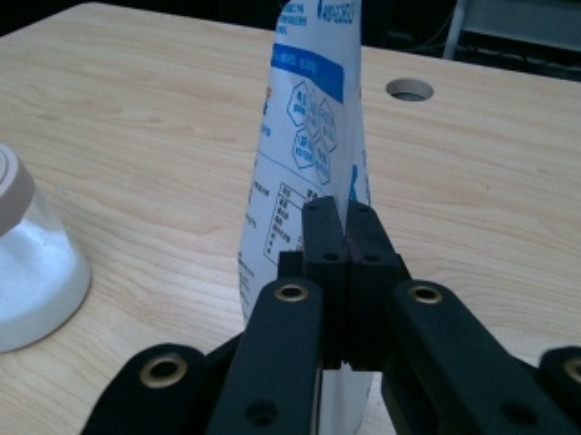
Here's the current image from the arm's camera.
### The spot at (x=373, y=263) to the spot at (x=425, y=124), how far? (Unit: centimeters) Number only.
31.9

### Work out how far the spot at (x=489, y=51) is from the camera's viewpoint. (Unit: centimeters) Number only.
144.9

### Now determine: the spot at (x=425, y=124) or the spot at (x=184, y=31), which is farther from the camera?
spot at (x=184, y=31)

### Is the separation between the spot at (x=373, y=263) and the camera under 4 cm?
no

